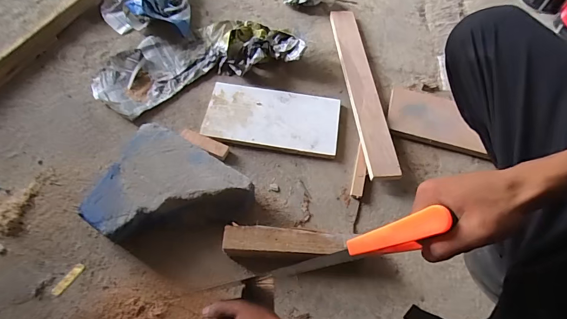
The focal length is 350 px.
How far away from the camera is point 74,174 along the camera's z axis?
2.149ft

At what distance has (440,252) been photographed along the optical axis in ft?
0.942

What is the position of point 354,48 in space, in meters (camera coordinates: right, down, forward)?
(0.165, -0.258, 0.804)

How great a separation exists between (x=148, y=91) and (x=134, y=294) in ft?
1.353

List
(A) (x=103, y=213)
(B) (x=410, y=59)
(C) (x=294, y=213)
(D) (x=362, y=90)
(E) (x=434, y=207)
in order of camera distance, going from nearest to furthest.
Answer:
(E) (x=434, y=207)
(A) (x=103, y=213)
(C) (x=294, y=213)
(D) (x=362, y=90)
(B) (x=410, y=59)

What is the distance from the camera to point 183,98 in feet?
2.443

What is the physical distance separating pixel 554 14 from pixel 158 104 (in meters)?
1.009

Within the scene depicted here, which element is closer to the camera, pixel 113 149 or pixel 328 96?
pixel 113 149

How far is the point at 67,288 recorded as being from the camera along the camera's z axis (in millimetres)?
562

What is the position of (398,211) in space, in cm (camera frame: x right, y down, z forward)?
(21.6, 9.8, 65.1)

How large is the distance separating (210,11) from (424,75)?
546 mm

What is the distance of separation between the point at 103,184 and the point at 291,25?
573 mm

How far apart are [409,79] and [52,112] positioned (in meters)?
0.777

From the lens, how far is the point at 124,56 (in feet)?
2.485

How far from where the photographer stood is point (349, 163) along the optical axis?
2.249 feet

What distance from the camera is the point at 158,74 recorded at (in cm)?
77.1

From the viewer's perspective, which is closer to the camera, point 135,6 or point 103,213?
point 103,213

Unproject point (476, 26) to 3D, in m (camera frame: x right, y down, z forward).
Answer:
(0.258, -0.178, 0.463)

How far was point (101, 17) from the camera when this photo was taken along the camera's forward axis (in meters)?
0.844

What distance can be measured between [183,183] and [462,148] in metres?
0.541

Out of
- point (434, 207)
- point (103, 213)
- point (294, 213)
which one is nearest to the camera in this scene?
point (434, 207)

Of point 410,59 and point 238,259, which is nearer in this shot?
point 238,259

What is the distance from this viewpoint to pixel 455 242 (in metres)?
0.281
